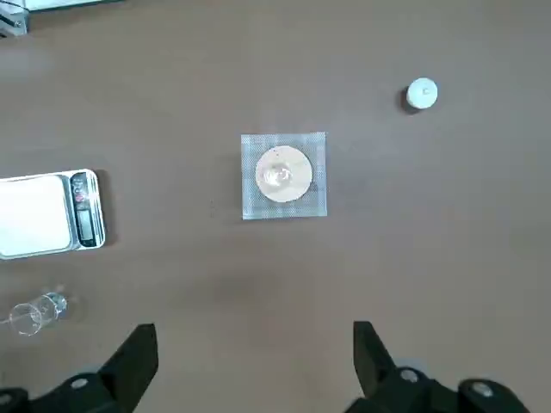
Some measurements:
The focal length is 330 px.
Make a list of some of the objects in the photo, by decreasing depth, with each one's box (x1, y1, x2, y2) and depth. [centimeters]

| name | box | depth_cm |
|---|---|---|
| clear glass beaker | [9, 293, 67, 336] | 65.5 |
| white round disc | [406, 77, 438, 109] | 56.9 |
| blue mesh square | [241, 133, 327, 220] | 50.3 |
| white round disc | [256, 145, 313, 203] | 49.1 |

